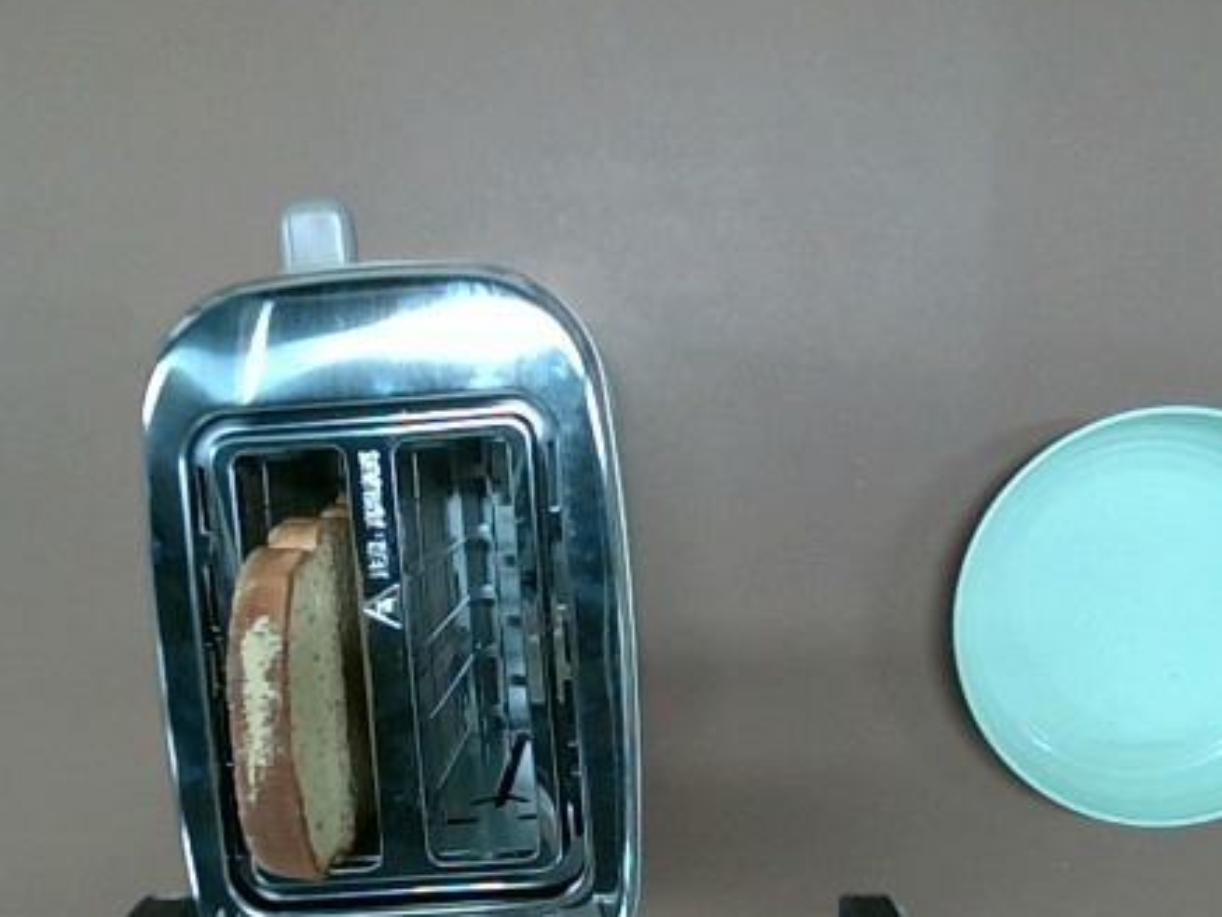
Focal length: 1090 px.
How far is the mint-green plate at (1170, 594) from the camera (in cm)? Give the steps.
True size ≈ 19.8 cm
Edge pixels: (1167, 409), (1167, 823)
Apparent size = 823 - 409 = 414 px
Distance from the camera = focal length · true size / apparent size = 1090 · 19.8 / 414 = 52.1 cm
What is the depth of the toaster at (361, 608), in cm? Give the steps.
True size ≈ 15.2 cm
Edge pixels: (159, 623), (630, 590)
Apparent size = √((630 - 159)² + (623 - 590)²) = 472 px
Distance from the camera = focal length · true size / apparent size = 1090 · 15.2 / 472 = 35.1 cm
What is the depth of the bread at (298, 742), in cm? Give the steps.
True size ≈ 10.7 cm
Edge pixels: (284, 524), (308, 878)
Apparent size = √((308 - 284)² + (878 - 524)²) = 355 px
Distance from the camera = focal length · true size / apparent size = 1090 · 10.7 / 355 = 32.9 cm
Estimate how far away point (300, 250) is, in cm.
38.5
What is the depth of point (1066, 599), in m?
0.52
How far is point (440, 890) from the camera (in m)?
0.35
